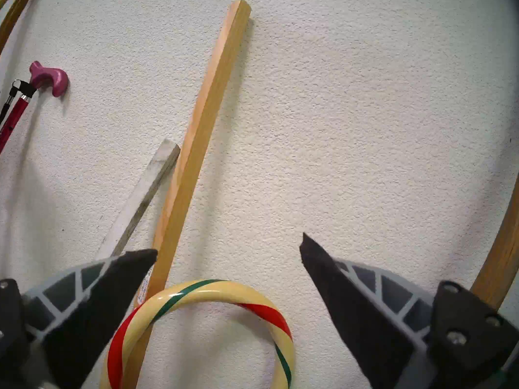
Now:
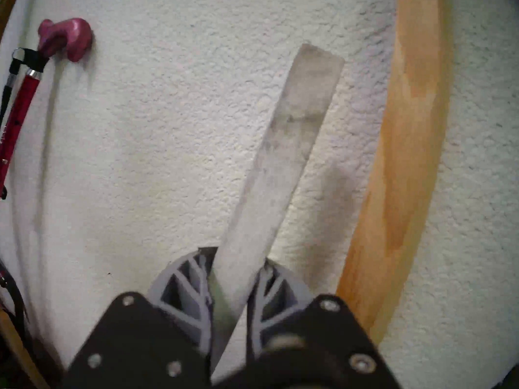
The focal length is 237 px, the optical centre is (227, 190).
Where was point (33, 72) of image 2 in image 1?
[24, 97]
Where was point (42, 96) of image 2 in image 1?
[27, 115]
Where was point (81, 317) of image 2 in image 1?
[37, 272]
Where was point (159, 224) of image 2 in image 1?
[98, 195]
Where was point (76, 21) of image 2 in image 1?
[59, 70]
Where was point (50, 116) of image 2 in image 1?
[32, 128]
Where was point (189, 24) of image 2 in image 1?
[123, 89]
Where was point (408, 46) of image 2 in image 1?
[193, 114]
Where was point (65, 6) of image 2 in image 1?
[49, 55]
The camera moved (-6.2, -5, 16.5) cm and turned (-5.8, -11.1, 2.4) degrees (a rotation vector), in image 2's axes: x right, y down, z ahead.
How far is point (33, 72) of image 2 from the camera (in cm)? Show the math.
Match in image 1: (24, 97)
Lens distortion: too large to triangulate
Depth: about 22.4 cm
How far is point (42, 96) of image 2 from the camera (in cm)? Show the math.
Match in image 1: (27, 115)
Lens distortion: too large to triangulate
Depth: about 26.4 cm
